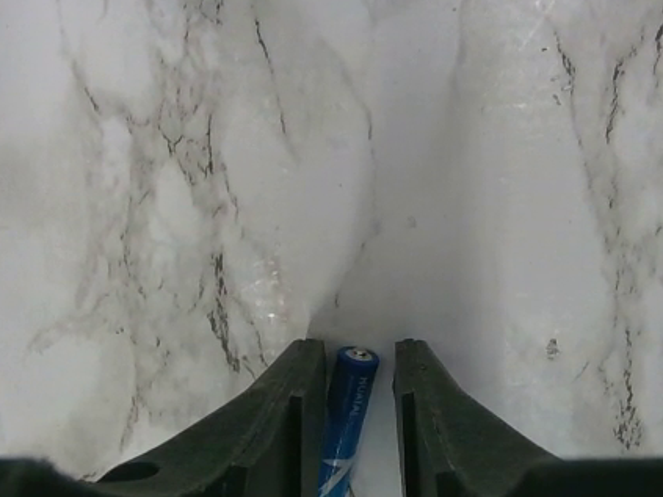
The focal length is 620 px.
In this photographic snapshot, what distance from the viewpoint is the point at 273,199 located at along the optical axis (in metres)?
0.149

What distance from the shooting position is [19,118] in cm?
15.7

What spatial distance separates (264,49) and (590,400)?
0.114 meters

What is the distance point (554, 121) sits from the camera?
13.5 cm

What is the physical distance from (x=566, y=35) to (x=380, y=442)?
0.107 m

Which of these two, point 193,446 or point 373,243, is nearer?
point 193,446

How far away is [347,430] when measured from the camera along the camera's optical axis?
0.492 feet

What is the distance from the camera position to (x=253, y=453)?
7.9 centimetres

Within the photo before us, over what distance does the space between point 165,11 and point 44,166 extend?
49 mm

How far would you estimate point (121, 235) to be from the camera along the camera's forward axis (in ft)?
0.518

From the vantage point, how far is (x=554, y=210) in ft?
0.453

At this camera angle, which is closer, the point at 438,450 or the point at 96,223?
the point at 438,450

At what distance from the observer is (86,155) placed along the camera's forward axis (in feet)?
0.510

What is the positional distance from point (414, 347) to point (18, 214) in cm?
10.6

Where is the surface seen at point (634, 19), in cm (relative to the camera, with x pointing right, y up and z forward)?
(6.5, 4.9, 12.8)

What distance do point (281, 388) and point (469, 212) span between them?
0.063m

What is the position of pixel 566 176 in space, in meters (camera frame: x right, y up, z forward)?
(0.053, 0.016, 0.136)

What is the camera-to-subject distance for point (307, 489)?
0.382 feet

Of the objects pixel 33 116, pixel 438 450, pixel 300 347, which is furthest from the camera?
pixel 33 116

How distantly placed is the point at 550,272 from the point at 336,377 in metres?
0.057

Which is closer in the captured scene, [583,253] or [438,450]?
[438,450]

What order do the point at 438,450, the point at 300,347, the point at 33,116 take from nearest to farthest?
the point at 438,450 < the point at 300,347 < the point at 33,116

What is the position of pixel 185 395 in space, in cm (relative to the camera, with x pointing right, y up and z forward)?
(-3.8, -3.9, 16.3)
